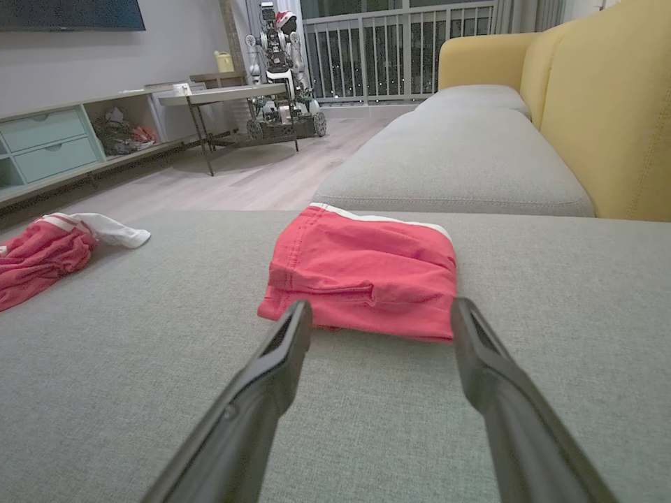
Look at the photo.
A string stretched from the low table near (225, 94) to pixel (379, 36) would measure 234 cm.
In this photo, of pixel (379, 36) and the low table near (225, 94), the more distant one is pixel (379, 36).
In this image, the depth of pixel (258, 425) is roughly 7 cm.
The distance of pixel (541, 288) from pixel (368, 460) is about 20 cm.
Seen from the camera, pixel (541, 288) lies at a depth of 28 cm.
